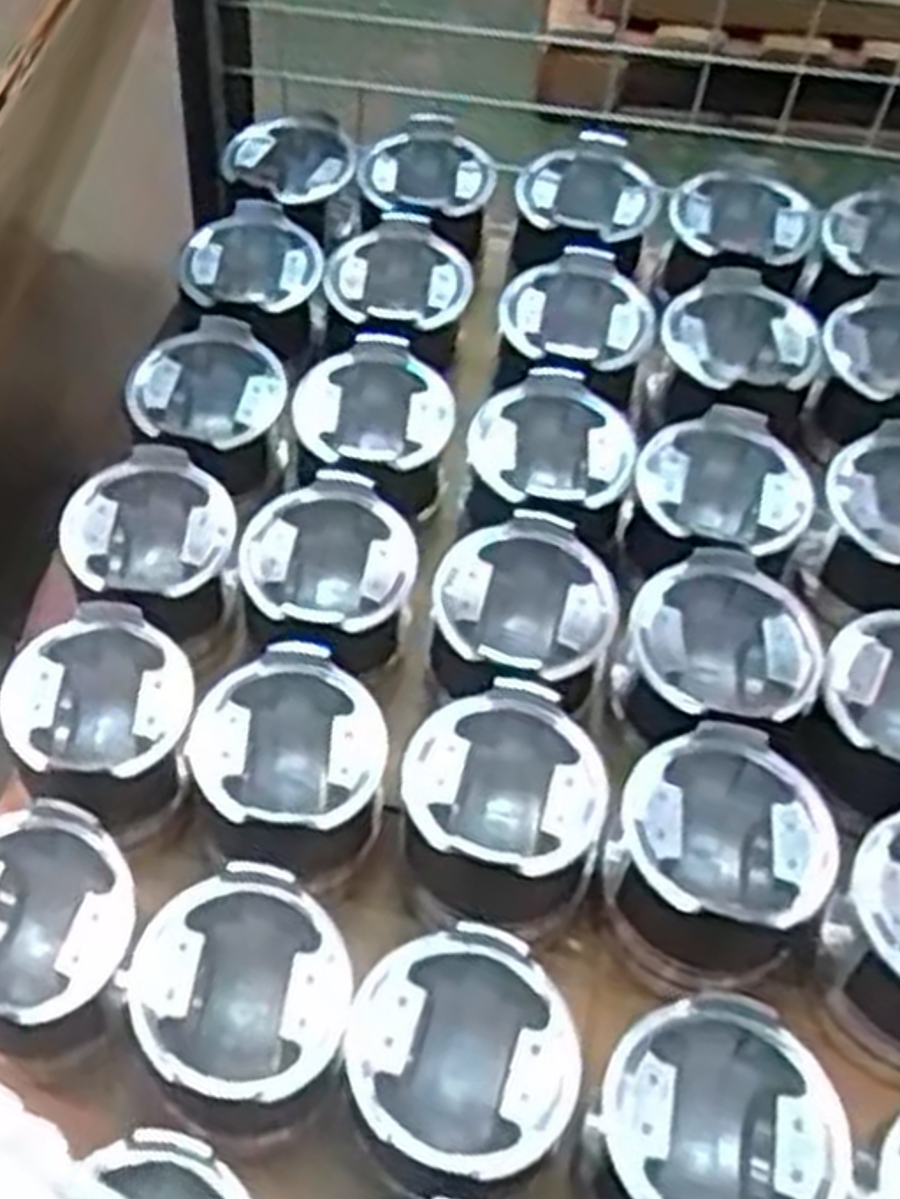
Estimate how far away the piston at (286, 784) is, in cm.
68.5
